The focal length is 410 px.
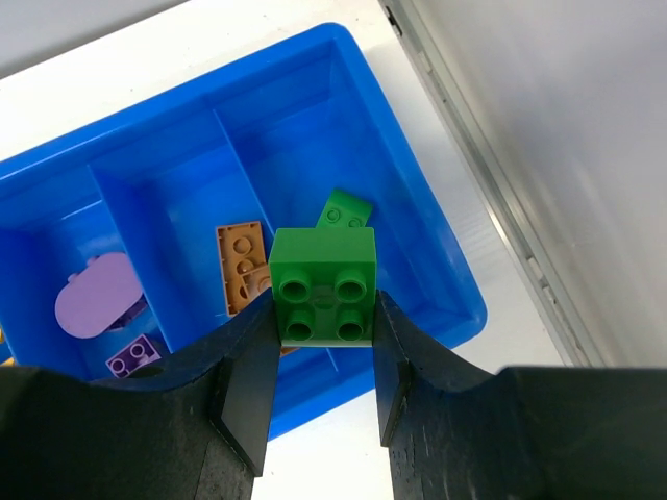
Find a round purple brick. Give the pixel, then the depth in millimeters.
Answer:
(97, 299), 260 millimeters

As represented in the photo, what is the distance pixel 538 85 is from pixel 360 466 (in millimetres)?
291

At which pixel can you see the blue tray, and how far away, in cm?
(438, 266), 24.0 cm

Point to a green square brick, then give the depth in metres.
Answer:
[324,284], 0.129 metres

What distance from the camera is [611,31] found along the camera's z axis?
200 millimetres

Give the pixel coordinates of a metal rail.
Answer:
(490,199)

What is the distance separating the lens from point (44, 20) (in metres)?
0.28

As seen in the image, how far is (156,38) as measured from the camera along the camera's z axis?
314mm

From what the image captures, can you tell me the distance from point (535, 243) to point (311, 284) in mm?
273

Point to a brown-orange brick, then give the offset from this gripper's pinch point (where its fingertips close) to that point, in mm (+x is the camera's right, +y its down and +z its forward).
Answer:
(240, 260), offset (-66, -9, 136)

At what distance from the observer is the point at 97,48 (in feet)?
1.02

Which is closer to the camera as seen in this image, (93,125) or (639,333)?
(93,125)

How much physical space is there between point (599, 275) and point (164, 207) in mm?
322

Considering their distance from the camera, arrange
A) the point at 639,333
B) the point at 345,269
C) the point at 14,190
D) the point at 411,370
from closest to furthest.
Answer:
1. the point at 411,370
2. the point at 345,269
3. the point at 14,190
4. the point at 639,333

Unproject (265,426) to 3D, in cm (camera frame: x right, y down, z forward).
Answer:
(-2.2, 5.0, 11.3)

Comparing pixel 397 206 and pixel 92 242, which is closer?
pixel 397 206

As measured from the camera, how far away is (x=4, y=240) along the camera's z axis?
263 millimetres

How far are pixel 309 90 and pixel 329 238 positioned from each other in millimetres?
184

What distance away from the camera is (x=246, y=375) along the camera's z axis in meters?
0.09

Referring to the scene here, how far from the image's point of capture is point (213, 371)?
0.08 m

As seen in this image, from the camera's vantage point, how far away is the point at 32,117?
304mm

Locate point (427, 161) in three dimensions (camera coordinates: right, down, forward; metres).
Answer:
(0.066, -0.066, 0.318)
